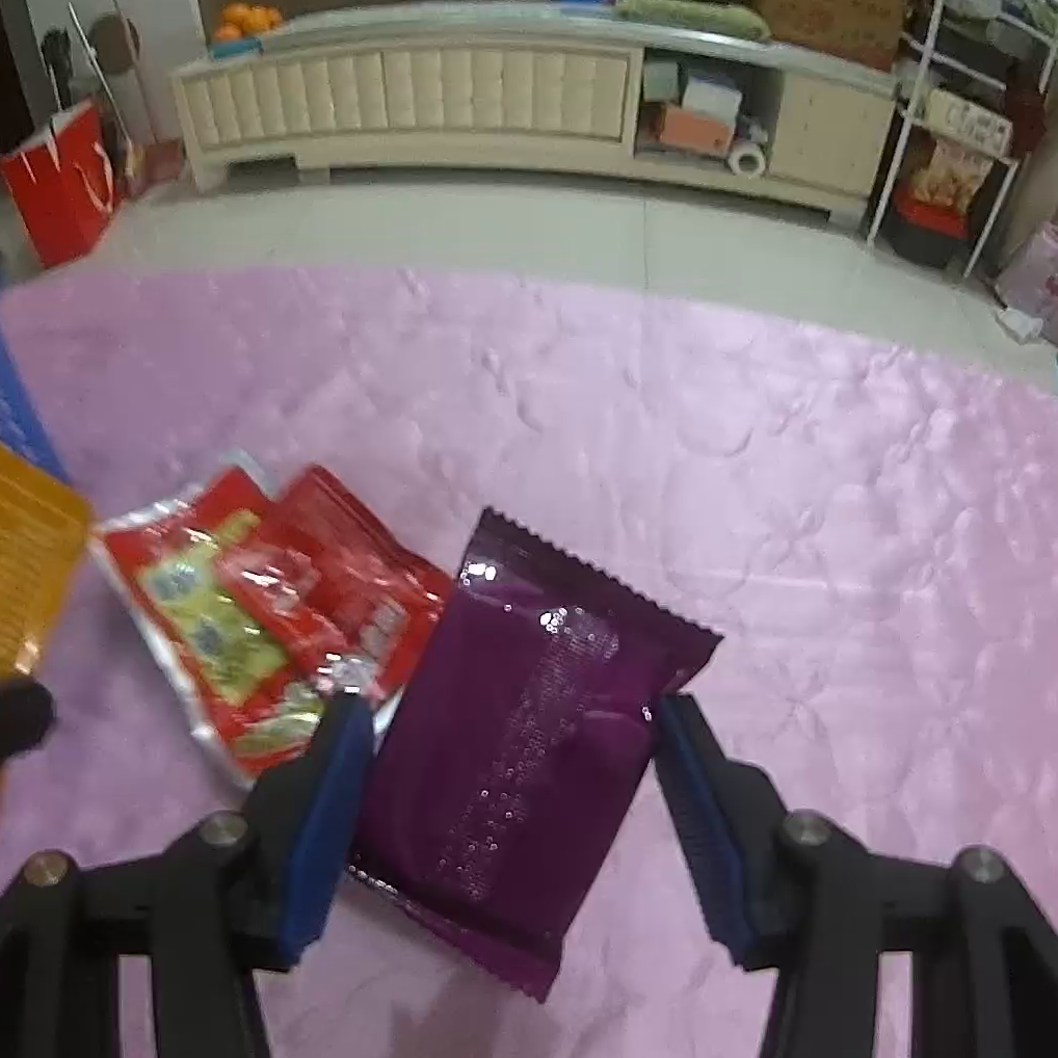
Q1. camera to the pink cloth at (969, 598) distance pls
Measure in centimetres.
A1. 21.8 centimetres

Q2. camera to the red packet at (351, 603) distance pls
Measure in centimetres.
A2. 22.2 centimetres

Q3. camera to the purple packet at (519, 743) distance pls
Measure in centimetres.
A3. 11.4 centimetres

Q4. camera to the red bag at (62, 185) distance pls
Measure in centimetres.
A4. 104.9 centimetres

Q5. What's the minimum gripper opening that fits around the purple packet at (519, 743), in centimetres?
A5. 4.8 centimetres

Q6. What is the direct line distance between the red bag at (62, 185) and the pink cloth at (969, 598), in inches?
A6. 68.6 inches

